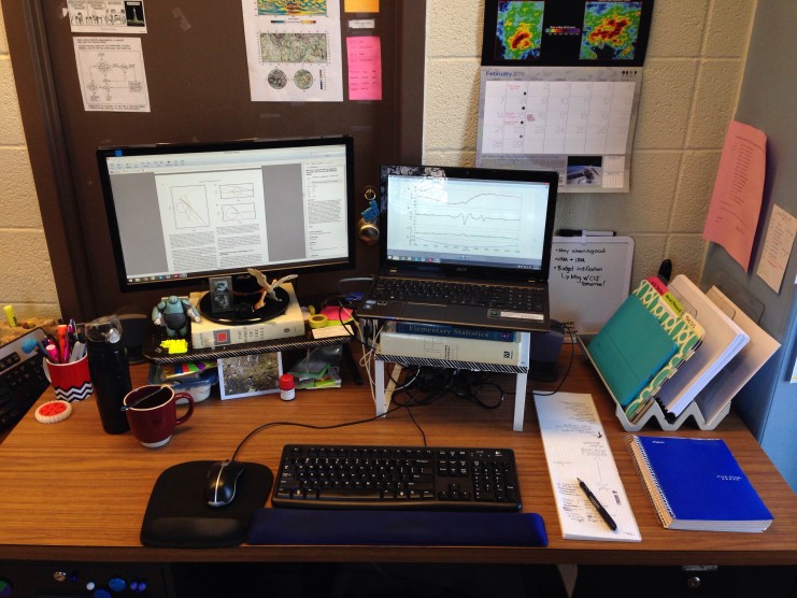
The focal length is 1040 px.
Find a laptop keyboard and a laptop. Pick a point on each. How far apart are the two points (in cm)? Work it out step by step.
Laptop keyboard: pixel (459, 294), depth ≈ 209.8 cm
Laptop: pixel (464, 247), depth ≈ 215.1 cm
Gap across the image ≈ 9.7 cm
Depth gap = 215.1 − 209.8 = 5.3 cm
Total distance = √(gap across the image² + depth gap²) = √(9.7² + 5.3²) = 11.1 cm
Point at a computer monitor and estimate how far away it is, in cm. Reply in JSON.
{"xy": [228, 209], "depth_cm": 211.5}
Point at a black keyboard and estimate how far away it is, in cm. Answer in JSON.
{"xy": [396, 479], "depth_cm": 189.1}
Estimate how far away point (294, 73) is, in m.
2.236
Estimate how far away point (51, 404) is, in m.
2.081
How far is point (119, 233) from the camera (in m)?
2.075
